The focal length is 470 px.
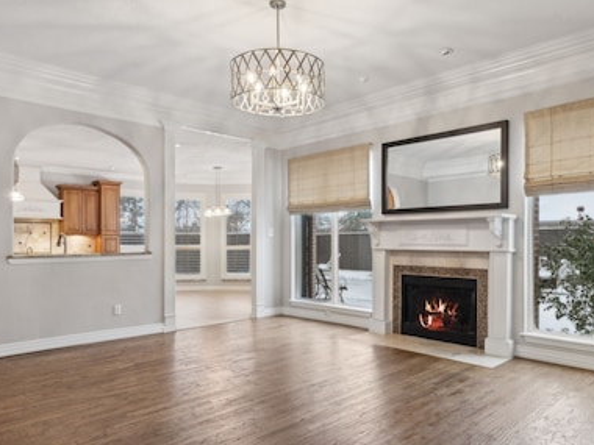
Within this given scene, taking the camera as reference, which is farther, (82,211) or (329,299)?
(82,211)

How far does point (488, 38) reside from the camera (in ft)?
13.3

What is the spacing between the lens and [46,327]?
5.00 m

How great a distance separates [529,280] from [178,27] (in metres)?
3.94

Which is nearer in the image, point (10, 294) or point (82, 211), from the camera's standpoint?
point (10, 294)

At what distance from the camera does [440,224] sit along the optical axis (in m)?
5.12

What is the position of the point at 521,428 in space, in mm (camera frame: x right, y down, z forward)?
(1382, 1272, 2770)

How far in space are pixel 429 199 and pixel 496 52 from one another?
5.53 feet

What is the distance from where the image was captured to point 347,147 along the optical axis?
20.4 ft

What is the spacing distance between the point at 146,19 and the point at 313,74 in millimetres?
1388

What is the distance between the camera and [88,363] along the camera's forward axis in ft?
14.5

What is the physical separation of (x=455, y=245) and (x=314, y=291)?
8.40 feet

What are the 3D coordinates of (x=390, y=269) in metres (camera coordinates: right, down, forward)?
(1.15, 0.58, 5.69)

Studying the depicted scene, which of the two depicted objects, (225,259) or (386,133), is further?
(225,259)

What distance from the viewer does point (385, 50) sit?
4.37m

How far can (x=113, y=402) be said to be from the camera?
334 cm

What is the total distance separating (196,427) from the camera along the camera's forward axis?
113 inches

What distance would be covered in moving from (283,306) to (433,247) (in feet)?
9.27

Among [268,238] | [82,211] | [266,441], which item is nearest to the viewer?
[266,441]

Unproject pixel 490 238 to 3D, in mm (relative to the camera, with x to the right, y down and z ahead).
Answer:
(1954, 164, 4645)

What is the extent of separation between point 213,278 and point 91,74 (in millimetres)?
7242

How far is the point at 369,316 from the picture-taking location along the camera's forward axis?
5.95 m

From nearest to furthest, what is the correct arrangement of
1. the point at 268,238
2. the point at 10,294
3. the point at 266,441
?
the point at 266,441
the point at 10,294
the point at 268,238
